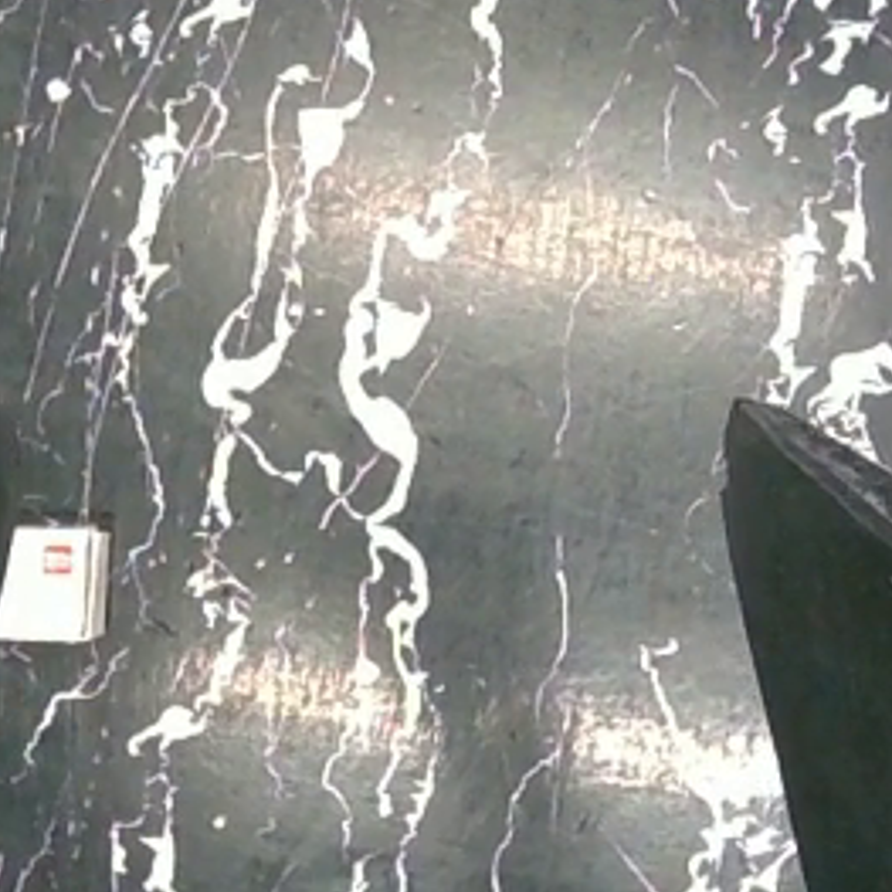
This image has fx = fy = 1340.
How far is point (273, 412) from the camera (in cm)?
39.0
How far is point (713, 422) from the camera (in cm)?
38.6
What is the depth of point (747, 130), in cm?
39.2
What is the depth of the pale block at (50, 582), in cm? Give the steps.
Actual span ≈ 3.1 cm
Endpoints: (50, 527), (50, 639)
Span in the image = 639 - 527 = 112 px
Distance = focal length · actual span / span in the image = 1340 · 3.1 / 112 = 37.1 cm
